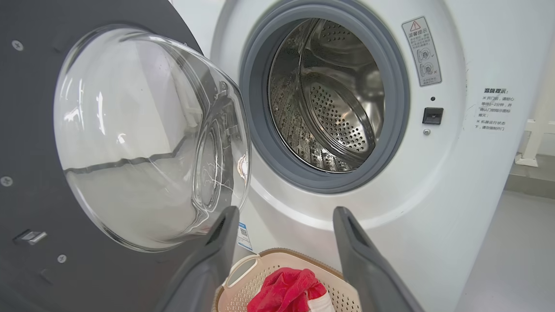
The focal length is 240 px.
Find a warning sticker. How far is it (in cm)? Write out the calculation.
Pixel: (416, 28)
Endpoints: (413, 19), (433, 84)
Size in pixels = √((433 − 413)² + (84 − 19)²) = 68 px
Real size ≈ 8.3 cm
Depth = focal length × real size / size in pixels = 240 × 8.3 / 68 = 29.3 cm
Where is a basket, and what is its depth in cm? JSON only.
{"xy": [236, 293], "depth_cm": 52.1}
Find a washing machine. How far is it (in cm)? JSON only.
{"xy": [366, 101], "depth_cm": 70.0}
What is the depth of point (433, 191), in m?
0.343
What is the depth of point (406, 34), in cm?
29.6
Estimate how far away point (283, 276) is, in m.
0.436
